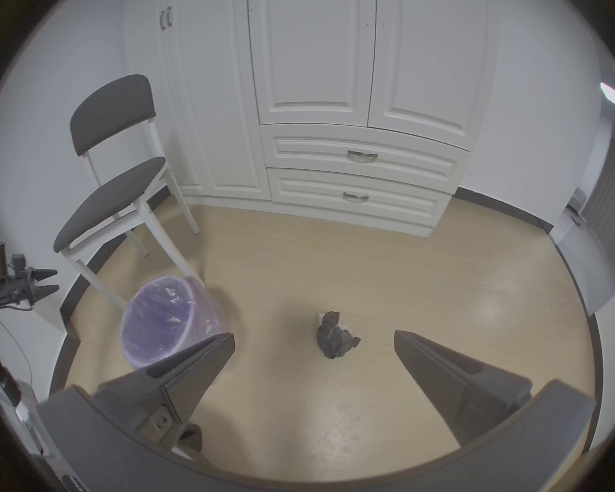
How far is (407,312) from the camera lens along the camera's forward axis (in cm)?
52.6

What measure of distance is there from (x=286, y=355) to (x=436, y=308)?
544 millimetres

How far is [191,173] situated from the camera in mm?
841

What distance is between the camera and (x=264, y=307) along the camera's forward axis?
0.566 metres

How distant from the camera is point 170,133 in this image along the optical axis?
2.173 ft

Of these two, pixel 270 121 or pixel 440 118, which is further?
pixel 270 121

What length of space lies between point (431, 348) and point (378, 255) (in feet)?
2.260

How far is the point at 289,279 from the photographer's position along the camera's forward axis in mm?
640

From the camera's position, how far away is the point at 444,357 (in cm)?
5.1

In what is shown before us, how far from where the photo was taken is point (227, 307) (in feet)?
1.862

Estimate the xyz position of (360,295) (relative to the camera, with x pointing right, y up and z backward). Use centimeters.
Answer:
(18.7, -17.3, -58.4)

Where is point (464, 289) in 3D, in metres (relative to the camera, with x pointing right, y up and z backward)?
(0.655, -0.178, -0.560)

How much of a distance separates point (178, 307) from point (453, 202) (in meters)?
1.591

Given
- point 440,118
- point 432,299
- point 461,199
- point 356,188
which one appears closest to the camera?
point 440,118

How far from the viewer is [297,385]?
40.0cm

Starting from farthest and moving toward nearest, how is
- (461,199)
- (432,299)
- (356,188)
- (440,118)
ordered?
(461,199) → (356,188) → (432,299) → (440,118)

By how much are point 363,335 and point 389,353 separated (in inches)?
3.84

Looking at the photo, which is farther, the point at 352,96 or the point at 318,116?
the point at 318,116

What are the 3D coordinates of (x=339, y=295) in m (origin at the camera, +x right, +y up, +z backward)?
(0.109, -0.172, -0.589)

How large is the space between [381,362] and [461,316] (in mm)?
370

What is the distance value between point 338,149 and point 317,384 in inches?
29.74

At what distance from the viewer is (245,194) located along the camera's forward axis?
34.21 inches

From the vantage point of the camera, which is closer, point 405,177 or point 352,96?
point 352,96
